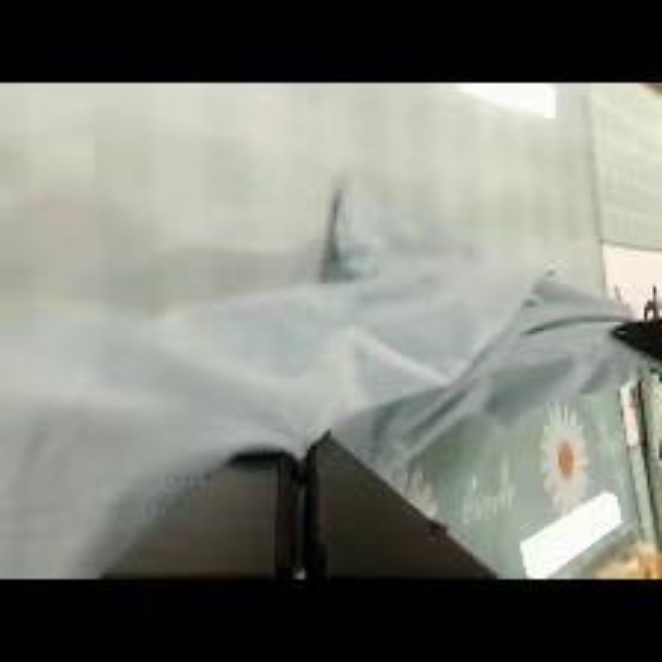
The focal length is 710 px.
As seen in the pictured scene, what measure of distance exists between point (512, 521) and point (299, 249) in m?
0.35

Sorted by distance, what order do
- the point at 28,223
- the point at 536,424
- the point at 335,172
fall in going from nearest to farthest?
the point at 28,223 < the point at 335,172 < the point at 536,424

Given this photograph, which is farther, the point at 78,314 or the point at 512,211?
the point at 512,211

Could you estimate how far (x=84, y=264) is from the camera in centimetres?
38.5

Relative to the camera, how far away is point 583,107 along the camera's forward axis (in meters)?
0.89

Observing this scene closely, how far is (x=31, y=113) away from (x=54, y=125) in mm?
13

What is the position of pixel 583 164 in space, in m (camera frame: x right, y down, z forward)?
(0.339, -0.220, 0.874)

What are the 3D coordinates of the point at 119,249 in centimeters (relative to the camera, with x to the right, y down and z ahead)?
(-10.7, -5.2, 40.1)

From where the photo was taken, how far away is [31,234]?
36.4 cm

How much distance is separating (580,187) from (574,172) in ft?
0.07

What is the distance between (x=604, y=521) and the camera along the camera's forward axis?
0.81 m

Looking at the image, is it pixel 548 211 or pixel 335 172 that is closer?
pixel 335 172

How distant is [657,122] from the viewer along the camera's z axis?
3.590ft

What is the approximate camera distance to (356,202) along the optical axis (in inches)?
21.77

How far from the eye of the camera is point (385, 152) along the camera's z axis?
583 mm

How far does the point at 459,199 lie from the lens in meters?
0.66

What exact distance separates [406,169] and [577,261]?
0.33 meters

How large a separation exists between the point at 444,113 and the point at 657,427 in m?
0.53

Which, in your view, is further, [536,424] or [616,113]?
[616,113]

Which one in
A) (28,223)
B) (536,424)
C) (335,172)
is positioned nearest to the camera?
(28,223)

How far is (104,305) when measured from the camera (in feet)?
1.29

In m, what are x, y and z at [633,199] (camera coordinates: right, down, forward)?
(0.450, -0.198, 0.983)

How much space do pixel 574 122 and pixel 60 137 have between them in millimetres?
691
